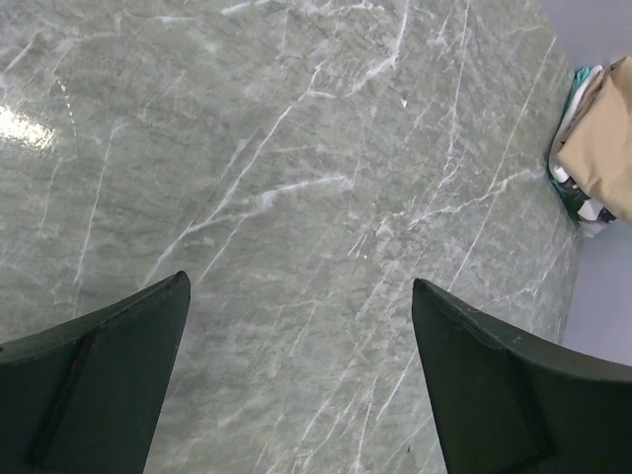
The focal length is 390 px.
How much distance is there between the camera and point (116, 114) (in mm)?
225

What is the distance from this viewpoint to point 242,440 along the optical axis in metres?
0.30

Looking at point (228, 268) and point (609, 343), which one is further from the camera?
point (609, 343)

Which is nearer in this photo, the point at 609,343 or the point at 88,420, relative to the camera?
the point at 88,420

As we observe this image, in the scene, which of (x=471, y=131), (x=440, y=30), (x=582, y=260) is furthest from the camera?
(x=582, y=260)

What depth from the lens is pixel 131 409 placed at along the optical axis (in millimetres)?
104

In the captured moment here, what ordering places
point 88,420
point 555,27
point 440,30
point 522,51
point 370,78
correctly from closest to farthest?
point 88,420 < point 370,78 < point 440,30 < point 522,51 < point 555,27

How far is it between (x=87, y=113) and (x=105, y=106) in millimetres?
11

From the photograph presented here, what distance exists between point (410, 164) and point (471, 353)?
1.073ft

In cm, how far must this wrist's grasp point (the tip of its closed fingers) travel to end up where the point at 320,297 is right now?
19.1

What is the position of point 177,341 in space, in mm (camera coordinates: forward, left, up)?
(136, 49, -36)

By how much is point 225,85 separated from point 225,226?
0.10m

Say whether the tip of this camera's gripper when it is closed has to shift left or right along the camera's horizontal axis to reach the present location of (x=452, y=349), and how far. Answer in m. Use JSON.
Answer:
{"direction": "right", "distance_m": 0.044}

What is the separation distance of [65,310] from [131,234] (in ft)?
0.18

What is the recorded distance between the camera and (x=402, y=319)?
0.41m

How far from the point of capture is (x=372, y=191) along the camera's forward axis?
36.5 centimetres

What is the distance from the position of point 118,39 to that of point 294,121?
13.0 centimetres

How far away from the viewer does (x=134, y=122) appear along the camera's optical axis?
0.759 feet

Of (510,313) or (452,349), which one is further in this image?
(510,313)

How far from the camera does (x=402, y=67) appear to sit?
377 mm

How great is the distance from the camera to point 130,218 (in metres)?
0.23

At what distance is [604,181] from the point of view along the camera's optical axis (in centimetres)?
58.6

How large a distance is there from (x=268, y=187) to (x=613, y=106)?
59.5 centimetres

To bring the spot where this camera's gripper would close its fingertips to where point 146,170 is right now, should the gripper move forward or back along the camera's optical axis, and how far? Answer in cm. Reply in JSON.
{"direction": "forward", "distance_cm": 8.9}

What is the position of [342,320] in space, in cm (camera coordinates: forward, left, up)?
(35.6, -2.5, -7.4)

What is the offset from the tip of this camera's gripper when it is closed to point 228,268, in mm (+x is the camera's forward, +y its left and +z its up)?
(130, 56, -3)

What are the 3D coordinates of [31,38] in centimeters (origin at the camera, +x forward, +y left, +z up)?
(19.7, 14.6, 10.4)
